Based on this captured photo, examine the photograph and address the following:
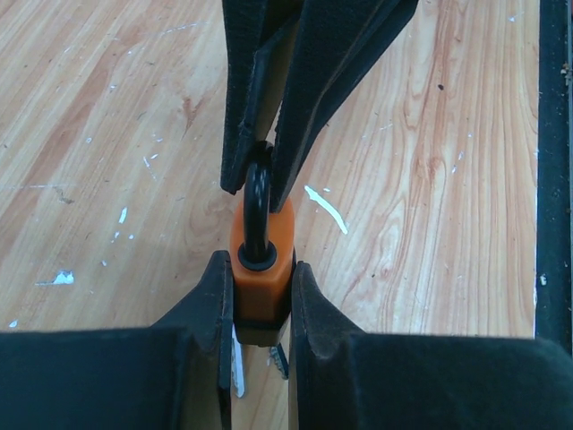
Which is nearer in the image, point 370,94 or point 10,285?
point 10,285

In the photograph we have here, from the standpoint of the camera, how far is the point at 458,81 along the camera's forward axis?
24.9 centimetres

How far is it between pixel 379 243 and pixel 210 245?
0.086 metres

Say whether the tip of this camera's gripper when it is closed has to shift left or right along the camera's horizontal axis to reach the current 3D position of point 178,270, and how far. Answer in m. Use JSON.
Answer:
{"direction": "left", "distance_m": 0.046}

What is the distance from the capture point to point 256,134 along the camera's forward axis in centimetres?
9.7

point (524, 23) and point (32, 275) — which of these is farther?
point (524, 23)

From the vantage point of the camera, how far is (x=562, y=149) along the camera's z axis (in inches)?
9.37

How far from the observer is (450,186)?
0.216 meters

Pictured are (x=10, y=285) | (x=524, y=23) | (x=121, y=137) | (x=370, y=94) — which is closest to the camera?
(x=10, y=285)

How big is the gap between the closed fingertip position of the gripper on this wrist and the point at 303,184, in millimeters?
74

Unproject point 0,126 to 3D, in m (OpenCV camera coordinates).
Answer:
(-0.166, -0.051, 0.216)

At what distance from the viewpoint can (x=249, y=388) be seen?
0.071 metres

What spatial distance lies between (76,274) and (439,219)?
187 mm

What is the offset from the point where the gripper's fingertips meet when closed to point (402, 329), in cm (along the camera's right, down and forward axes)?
(6.1, 3.4, 3.4)

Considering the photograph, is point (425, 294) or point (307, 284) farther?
point (425, 294)

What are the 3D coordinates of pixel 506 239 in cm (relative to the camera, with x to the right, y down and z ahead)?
(11.4, 1.3, 20.5)

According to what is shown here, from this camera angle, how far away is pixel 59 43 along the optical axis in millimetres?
245

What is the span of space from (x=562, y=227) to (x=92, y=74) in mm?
290

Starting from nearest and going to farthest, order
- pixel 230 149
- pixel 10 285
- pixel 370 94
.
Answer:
1. pixel 230 149
2. pixel 10 285
3. pixel 370 94

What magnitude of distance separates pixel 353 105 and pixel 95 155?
6.01 inches

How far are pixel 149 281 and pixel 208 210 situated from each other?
46 millimetres

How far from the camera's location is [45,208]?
0.197 m

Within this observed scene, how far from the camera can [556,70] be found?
0.265 meters

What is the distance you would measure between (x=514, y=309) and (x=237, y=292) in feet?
0.489

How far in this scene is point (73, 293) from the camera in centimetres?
18.0

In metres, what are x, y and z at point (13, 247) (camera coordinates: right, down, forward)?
(-0.138, 0.016, 0.187)

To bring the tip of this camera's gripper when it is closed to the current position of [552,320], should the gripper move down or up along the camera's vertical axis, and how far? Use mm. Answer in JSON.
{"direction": "down", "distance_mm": 33}
